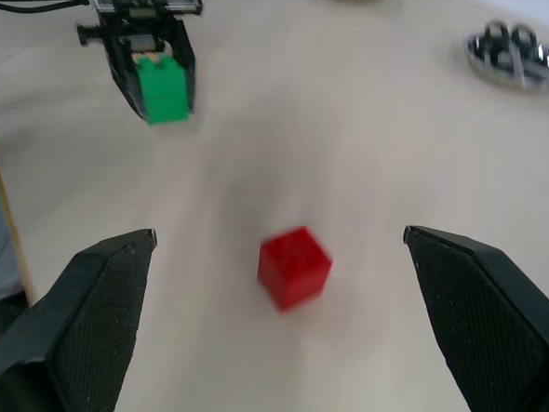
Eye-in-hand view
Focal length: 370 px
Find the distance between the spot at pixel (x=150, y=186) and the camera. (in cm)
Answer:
Maybe 28.1 centimeters.
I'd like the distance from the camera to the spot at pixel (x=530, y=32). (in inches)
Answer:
It's roughly 19.1 inches from the lens.
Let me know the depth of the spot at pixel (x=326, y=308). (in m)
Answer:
Roughly 0.222 meters.
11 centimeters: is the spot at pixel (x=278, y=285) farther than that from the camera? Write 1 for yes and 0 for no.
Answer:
1
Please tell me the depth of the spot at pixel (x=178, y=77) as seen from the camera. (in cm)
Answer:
It's 26.3 centimeters away.
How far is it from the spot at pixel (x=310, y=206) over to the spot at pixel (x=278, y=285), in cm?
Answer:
I'd say 8.6 centimeters.
